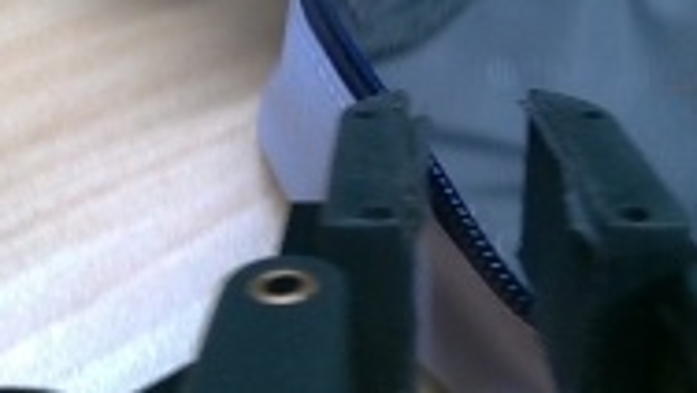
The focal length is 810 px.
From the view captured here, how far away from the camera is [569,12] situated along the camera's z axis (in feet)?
0.577

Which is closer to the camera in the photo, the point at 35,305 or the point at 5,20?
the point at 35,305

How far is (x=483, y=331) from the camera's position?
10.6 centimetres

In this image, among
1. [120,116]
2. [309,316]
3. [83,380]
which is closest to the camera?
[309,316]

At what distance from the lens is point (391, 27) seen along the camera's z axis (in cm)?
16.9

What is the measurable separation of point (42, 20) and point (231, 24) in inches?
1.63

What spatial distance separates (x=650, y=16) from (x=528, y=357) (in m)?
0.108

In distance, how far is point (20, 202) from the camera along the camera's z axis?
0.153 meters

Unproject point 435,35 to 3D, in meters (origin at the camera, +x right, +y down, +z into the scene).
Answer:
(0.019, -0.035, 0.171)

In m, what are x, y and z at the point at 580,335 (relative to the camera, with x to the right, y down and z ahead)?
(0.023, 0.013, 0.079)

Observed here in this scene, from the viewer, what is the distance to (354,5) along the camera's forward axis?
6.61 inches

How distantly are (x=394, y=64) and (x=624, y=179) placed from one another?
0.091m

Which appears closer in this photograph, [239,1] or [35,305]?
[35,305]

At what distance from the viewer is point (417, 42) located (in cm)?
16.9

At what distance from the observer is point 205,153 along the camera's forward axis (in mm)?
160

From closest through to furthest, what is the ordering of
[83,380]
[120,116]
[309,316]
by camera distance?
1. [309,316]
2. [83,380]
3. [120,116]

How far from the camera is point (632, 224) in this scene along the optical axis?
0.239ft

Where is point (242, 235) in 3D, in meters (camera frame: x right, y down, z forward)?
(-0.019, 0.007, 0.150)

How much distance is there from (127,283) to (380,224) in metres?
0.081

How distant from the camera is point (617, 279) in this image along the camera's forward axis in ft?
0.245

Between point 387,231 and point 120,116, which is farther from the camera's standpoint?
point 120,116

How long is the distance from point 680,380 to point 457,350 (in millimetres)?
45

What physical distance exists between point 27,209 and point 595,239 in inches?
4.43
